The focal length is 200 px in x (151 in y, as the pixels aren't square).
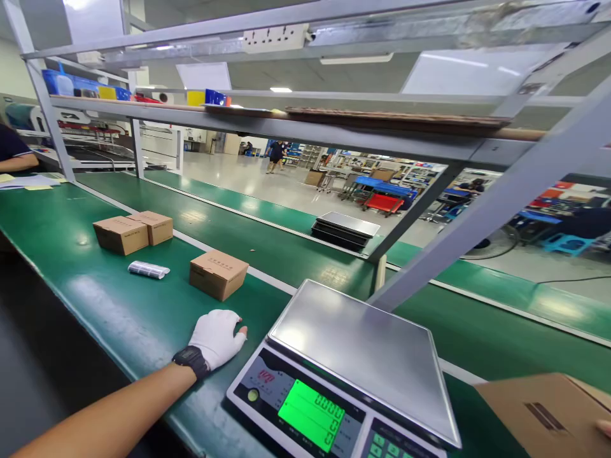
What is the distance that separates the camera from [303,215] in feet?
20.974

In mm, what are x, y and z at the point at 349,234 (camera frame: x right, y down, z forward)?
(190, 33, 1013)

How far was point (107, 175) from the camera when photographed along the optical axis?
1269 mm

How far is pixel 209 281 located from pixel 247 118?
537 millimetres

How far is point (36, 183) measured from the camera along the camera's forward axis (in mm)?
705

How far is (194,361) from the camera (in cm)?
29.0

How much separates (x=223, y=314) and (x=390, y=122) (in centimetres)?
58.0

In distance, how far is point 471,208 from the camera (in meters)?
0.408

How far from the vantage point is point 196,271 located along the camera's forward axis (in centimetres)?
46.2

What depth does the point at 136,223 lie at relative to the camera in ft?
1.755

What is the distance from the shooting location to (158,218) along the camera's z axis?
59.8cm

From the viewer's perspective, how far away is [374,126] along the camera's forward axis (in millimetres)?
398

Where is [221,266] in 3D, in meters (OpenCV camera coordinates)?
(-0.210, 0.126, 0.474)

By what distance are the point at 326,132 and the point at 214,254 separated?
1.503 feet

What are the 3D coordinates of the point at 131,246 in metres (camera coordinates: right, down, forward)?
(-0.549, 0.076, 0.517)

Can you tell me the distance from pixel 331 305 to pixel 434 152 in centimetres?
42.3

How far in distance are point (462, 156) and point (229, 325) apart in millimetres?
568
